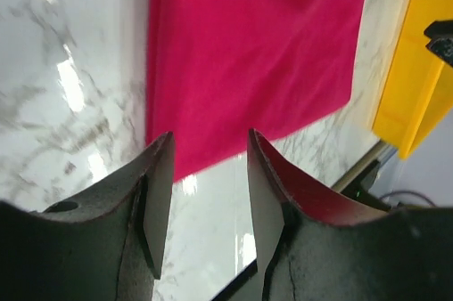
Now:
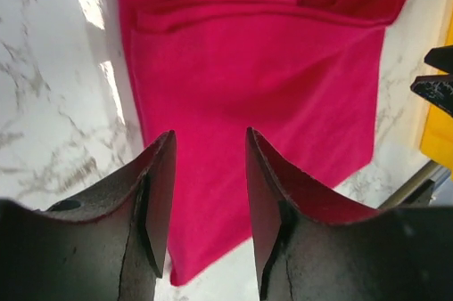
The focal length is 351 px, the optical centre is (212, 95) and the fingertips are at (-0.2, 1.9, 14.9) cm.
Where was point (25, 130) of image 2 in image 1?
[48, 85]
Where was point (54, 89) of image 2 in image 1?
[80, 45]
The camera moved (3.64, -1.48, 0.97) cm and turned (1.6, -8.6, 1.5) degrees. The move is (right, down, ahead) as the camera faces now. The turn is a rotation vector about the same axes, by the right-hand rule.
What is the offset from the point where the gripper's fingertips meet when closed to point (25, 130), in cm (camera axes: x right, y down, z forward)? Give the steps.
Match in image 1: (48, 85)
Lens distortion: small
With the camera's turn undone = (48, 85) rotated by (-1.6, 8.6, -1.5) degrees = (108, 98)
Shift in x = 108 - 25 = 83 px
Pixels from centre = 108 - 212 = -104 px
Depth = (focal length * move right - pixels from centre * move ahead) / shift = (351 * 3.64 - (-104) * 0.97) / 83 = (1277.64 - (-100.88)) / 83 = 1378.52 / 83 = 16.6 cm
Right of the camera ~ -9.0 cm
Down from the camera ~ 1.7 cm
Offset = (right, down, depth) - fingertips = (-9.0, 1.7, 16.6) - (-0.2, 1.9, 14.9) = (-8.8, -0.2, 1.7) cm
Between the fingers? no
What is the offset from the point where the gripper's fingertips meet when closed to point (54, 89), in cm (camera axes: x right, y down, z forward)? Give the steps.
Match in image 1: (80, 45)
Lens distortion: small
With the camera's turn undone = (80, 45) rotated by (-1.6, 8.6, -1.5) degrees = (137, 60)
Shift in x = 137 - 54 = 83 px
Pixels from centre = 137 - 212 = -75 px
Depth = (focal length * move right - pixels from centre * move ahead) / shift = (351 * 3.64 - (-75) * 0.97) / 83 = (1277.64 - (-72.75)) / 83 = 1350.39 / 83 = 16.3 cm
Right of the camera = (x - centre x) * depth / focal length = (54 - 212) * 16.3 / 351 = -7.3 cm
Down from the camera = (y - centre y) * depth / focal length = (89 - 95) * 16.3 / 351 = -0.3 cm
Offset = (right, down, depth) - fingertips = (-7.3, -0.3, 16.3) - (-0.2, 1.9, 14.9) = (-7.1, -2.2, 1.4) cm
Between the fingers? no
